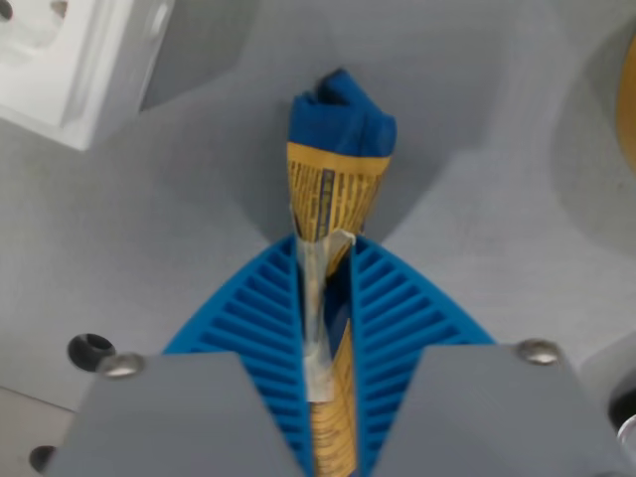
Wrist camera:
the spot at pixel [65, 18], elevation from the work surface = 0.046 m
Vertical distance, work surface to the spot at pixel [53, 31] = 0.041 m
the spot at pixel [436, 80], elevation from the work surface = 0.000 m
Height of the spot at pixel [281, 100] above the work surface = 0.000 m
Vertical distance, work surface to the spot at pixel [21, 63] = 0.044 m
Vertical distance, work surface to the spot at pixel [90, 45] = 0.046 m
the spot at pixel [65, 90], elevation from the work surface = 0.047 m
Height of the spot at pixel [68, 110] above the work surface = 0.046 m
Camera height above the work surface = 0.185 m
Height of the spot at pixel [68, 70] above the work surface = 0.047 m
